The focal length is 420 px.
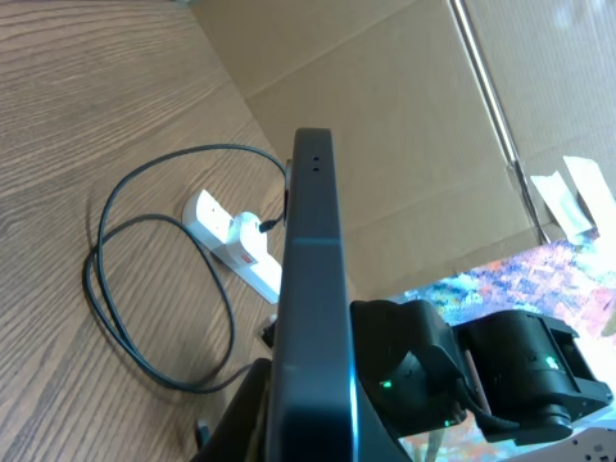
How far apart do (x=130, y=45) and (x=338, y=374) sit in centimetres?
60.7

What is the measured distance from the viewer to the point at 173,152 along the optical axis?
0.537 metres

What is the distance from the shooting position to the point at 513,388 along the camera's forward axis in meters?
0.285

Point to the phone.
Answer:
(309, 257)

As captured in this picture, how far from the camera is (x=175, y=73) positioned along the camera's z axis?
636 mm

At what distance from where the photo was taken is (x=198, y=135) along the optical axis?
0.621 meters

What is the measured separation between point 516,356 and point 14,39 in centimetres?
49.8

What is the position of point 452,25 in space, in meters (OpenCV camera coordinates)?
(0.269, -0.385, 0.793)

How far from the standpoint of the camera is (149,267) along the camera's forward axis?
41.5cm

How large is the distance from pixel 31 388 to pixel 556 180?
3.248 ft

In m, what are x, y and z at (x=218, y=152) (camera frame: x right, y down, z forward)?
(-0.144, -0.126, 0.662)

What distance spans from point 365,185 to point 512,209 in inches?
13.12

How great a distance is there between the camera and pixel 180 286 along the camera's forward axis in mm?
446

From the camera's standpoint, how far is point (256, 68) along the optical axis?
858mm

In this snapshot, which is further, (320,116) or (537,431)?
(320,116)

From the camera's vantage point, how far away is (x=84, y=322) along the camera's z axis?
32.1 centimetres

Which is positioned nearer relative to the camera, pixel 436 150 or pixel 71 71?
pixel 71 71

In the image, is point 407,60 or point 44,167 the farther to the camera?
point 407,60
